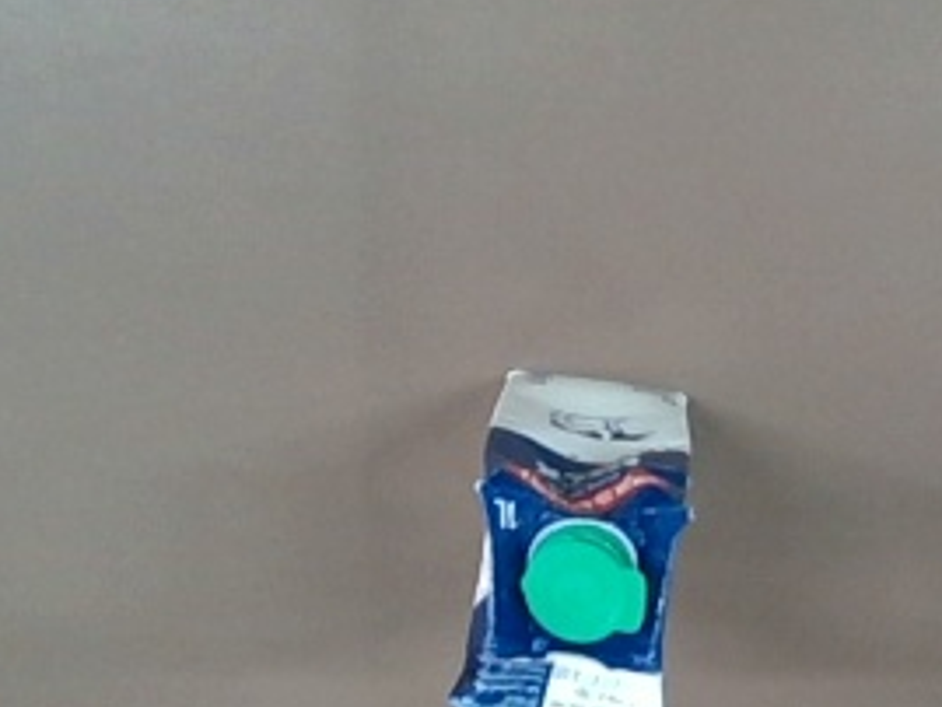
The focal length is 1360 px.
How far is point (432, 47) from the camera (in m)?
0.53
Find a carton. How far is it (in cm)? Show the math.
Position in the image: (576, 603)
Edges: (484, 550), (671, 573)
Apparent size = sqrt((671 - 484)^2 + (573 - 550)^2) = 188 px
True size: about 5.4 cm
Distance = focal length * true size / apparent size = 1360 * 5.4 / 188 = 39.1 cm
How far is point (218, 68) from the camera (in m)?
0.53
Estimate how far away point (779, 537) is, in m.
0.58
